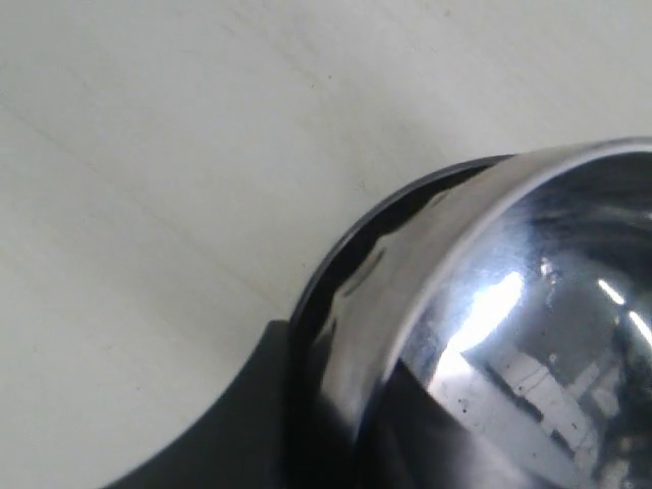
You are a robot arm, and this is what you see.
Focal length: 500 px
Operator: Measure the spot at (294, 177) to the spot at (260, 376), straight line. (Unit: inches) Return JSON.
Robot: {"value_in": 4.6}
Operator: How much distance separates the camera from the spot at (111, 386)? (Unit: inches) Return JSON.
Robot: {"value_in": 7.4}
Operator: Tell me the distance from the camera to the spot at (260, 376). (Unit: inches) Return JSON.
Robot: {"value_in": 3.5}
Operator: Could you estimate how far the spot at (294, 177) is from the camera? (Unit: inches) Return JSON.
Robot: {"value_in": 7.8}
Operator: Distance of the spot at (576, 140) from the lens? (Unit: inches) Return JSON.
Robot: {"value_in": 8.1}
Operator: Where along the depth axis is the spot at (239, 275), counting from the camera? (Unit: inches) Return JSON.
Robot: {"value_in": 7.6}
